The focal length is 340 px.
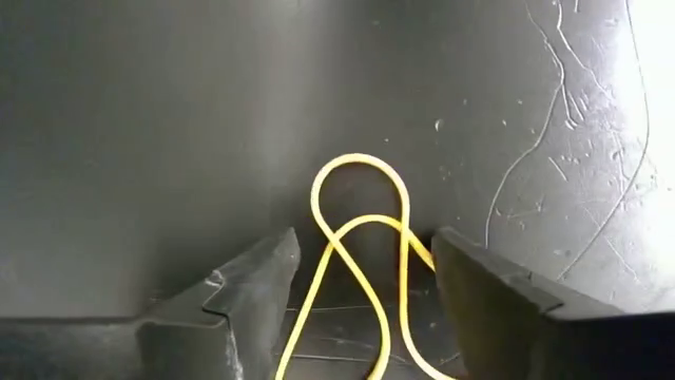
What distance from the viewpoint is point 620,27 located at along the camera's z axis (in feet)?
0.406

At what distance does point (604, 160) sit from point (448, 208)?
0.193ft

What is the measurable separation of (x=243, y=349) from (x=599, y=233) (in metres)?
0.118

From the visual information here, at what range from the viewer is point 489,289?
73 millimetres

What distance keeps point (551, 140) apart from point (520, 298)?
0.075m

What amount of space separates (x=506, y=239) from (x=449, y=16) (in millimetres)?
79

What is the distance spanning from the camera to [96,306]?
9.9cm

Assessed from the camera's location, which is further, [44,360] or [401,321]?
[401,321]

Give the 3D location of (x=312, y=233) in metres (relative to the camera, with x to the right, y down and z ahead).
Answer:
(-0.007, 0.014, 0.106)

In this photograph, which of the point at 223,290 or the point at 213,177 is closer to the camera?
the point at 223,290

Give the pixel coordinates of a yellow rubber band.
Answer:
(359, 215)

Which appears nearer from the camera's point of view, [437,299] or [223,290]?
[223,290]

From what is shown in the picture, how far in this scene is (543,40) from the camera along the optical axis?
12.1cm

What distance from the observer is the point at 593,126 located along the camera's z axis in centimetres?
11.8

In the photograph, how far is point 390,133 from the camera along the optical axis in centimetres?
11.2

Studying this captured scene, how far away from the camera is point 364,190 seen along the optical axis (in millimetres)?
109

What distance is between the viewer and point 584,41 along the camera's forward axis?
0.122 metres

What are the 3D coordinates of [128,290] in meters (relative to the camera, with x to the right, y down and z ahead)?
(-0.061, 0.030, 0.100)
